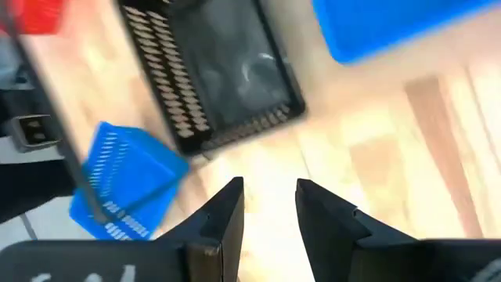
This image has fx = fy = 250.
> How far forward must the end effector still travel before its fingertips draw level with the red basket seen at (37, 12)?
A: 25 centimeters
B: 14 centimeters
A
> Move the end effector until it points at the red basket seen at (37, 12) — how far in each direction, sideways and vertical?
A: left by 27 centimeters / down by 10 centimeters
B: right by 27 centimeters / up by 10 centimeters
C: right by 27 centimeters / down by 10 centimeters
D: left by 27 centimeters / up by 10 centimeters
D
> Is 65 centimeters more than the distance from the fingertips to the corner blue basket seen at (136, 171)?
A: No
B: Yes
B
